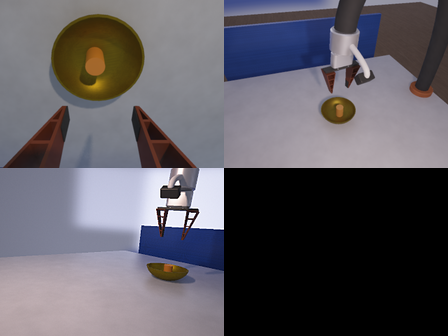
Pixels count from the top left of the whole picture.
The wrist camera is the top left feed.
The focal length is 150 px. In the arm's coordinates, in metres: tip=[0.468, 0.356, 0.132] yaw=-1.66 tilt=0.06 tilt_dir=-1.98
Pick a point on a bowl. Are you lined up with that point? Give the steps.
Bowl: pixel (114, 50)
Spot straight below the gripper: (97, 69)
Error right in the image ≈ 0.026 m
Error up in the image ≈ 0.010 m
Image right, in the arm's axes = (cos(yaw), sin(yaw)) = (cos(-1.66), sin(-1.66)) = (-0.089, -0.996)
Image up, in the arm's axes = (-sin(yaw), cos(yaw)) = (0.996, -0.089)
Move = error right · image right + error up · image up = 0.026 · (-0.089, -0.996) + 0.010 · (0.996, -0.089) = (0.008, -0.027) m
Target = tip + move = (0.468, 0.356) + (0.008, -0.027) = (0.476, 0.329) m
Length of the move = √(0.008² + (-0.027)²) = 0.028 m
Lined up (within 0.02 m)? 0.028 ≥ 0.02, so no
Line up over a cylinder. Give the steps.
Cylinder: pixel (94, 61)
Spot straight below the gripper: (97, 69)
Error right in the image ≈ -0.003 m
Error up in the image ≈ 0.012 m
Image right, in the arm's axes = (cos(yaw), sin(yaw)) = (cos(-1.66), sin(-1.66)) = (-0.089, -0.996)
Image up, in the arm's axes = (-sin(yaw), cos(yaw)) = (0.996, -0.089)
Move = error right · image right + error up · image up = -0.003 · (-0.089, -0.996) + 0.012 · (0.996, -0.089) = (0.012, 0.002) m
Target = tip + move = (0.468, 0.356) + (0.012, 0.002) = (0.480, 0.358) m
Length of the move = √(0.012² + 0.002²) = 0.012 m
Lined up to begin with (within 0.02 m)? 0.012 < 0.02, so yes
